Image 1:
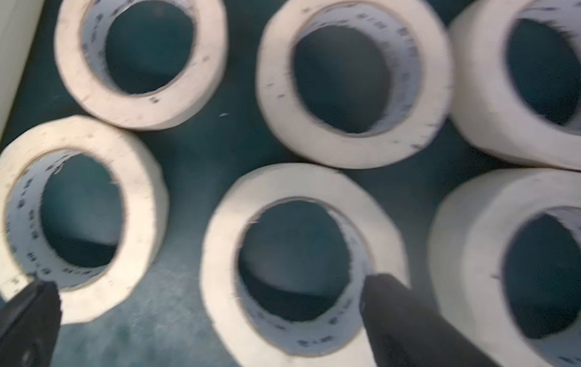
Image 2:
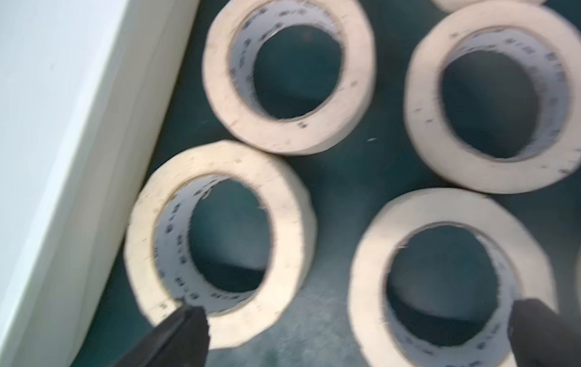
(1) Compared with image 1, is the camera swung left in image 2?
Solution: yes
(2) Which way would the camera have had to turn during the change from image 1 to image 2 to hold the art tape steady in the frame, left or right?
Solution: right
